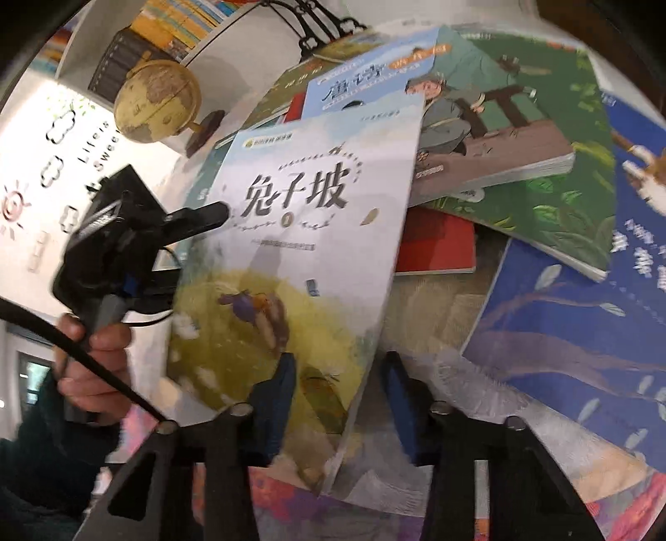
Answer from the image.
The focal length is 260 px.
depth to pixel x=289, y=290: 13.9 centimetres.
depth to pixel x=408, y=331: 11.6 centimetres.
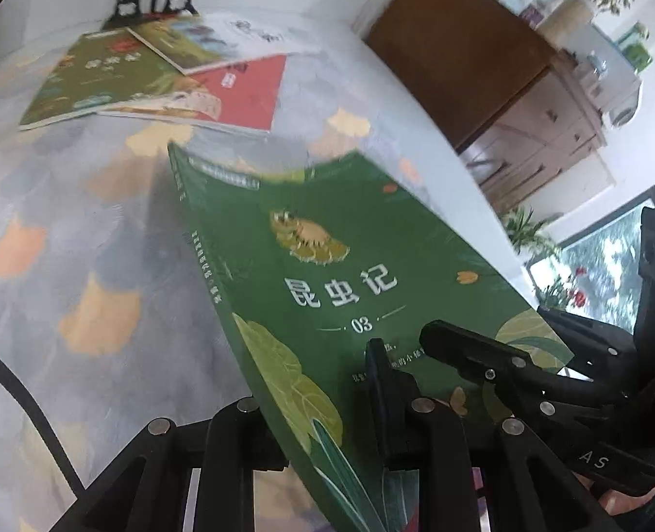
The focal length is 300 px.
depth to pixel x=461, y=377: 11.8 centimetres.
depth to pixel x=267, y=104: 25.8 centimetres.
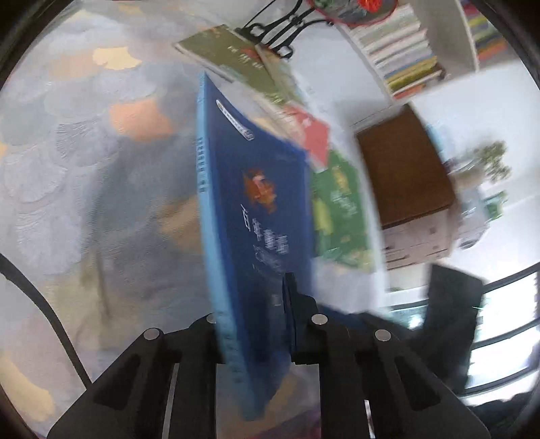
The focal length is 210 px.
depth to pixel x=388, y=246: 70.4 centimetres.
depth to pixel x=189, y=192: 13.5 centimetres.
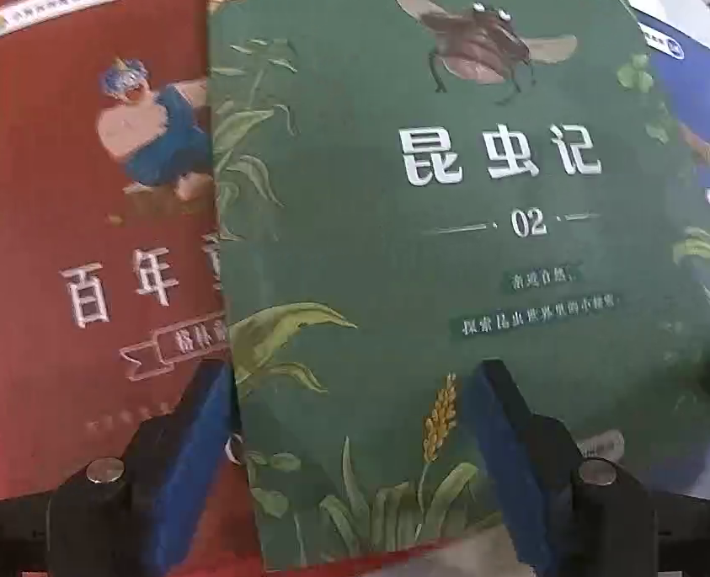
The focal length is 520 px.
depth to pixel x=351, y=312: 12.8 centimetres.
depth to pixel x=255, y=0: 13.8 centimetres.
